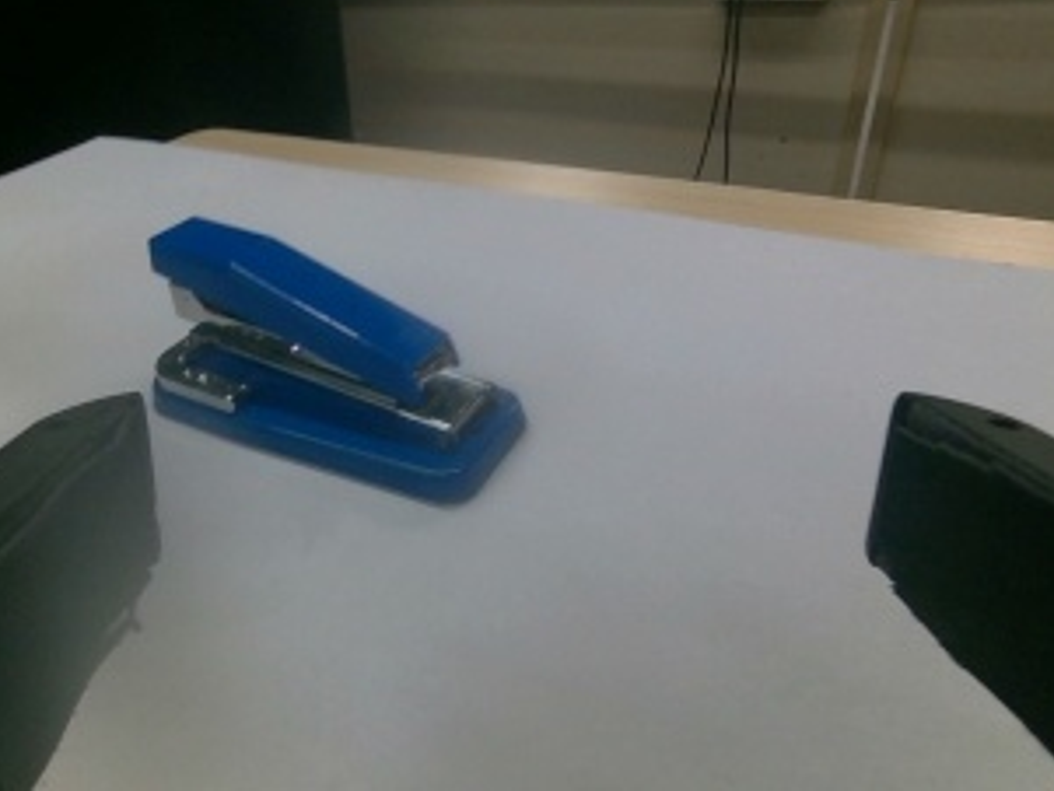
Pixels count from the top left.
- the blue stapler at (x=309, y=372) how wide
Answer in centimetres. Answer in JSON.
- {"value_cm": 5.7}
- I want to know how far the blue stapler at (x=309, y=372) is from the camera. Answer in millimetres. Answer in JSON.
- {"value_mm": 246}
